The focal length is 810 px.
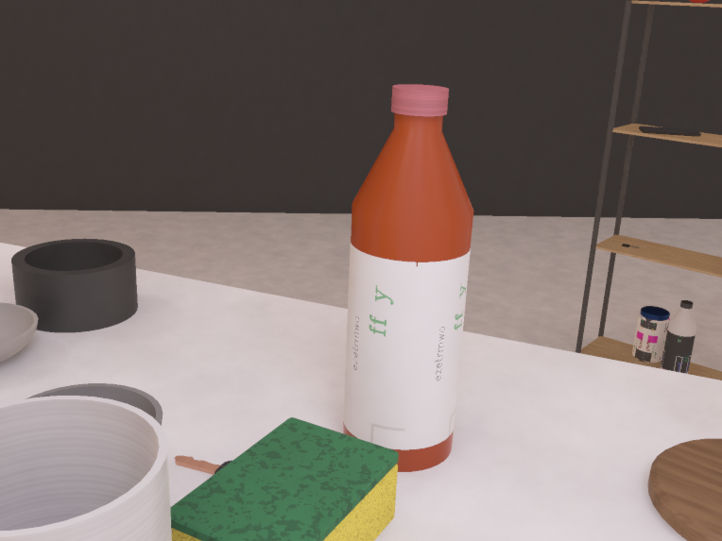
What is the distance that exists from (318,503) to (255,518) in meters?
0.030

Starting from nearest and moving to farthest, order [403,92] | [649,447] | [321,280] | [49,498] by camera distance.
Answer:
[49,498], [403,92], [649,447], [321,280]

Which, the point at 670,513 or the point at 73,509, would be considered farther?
the point at 670,513

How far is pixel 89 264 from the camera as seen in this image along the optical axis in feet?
2.312

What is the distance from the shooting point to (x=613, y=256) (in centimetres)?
230.3

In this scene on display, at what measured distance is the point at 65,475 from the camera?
0.326 m

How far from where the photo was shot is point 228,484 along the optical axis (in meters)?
0.380

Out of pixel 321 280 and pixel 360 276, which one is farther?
pixel 321 280

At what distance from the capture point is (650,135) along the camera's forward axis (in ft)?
6.593

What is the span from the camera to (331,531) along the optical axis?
1.175 feet

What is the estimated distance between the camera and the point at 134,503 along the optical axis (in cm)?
25.9

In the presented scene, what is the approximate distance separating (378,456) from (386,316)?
2.98 inches

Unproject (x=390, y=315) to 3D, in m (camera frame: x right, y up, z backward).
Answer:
(0.016, -0.025, -0.439)

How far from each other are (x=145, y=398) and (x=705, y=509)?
293 millimetres

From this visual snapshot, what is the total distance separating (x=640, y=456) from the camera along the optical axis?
0.497 metres

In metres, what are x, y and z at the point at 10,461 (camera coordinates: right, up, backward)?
(-0.136, -0.074, -0.315)

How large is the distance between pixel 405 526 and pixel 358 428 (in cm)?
7.0
